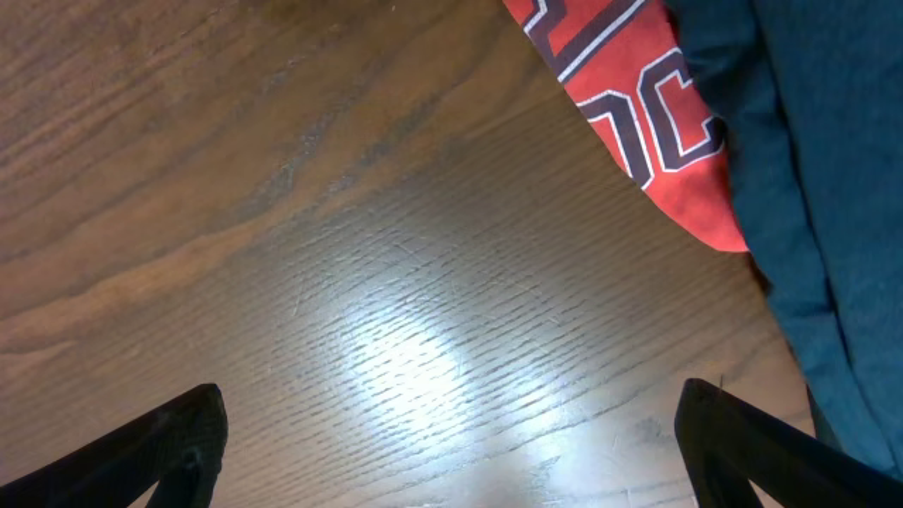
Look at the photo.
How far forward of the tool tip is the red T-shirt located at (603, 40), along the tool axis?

0.125 m

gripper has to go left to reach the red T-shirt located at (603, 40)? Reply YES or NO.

NO

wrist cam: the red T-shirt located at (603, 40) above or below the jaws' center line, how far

0.073 m up

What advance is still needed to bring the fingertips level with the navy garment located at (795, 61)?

0.098 m

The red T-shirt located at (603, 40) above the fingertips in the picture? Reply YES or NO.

YES

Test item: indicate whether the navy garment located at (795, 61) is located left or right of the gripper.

right

